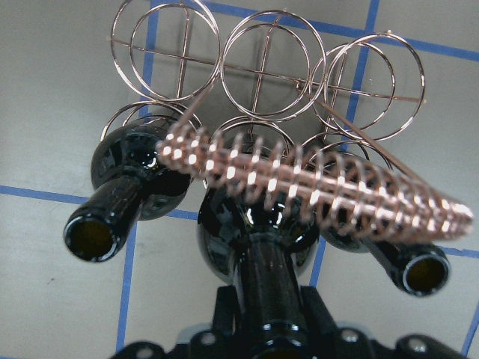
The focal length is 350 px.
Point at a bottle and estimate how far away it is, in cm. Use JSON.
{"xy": [135, 187], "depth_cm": 19.2}
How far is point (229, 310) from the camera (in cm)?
13.4
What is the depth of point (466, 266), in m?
0.456
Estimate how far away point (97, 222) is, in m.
0.157
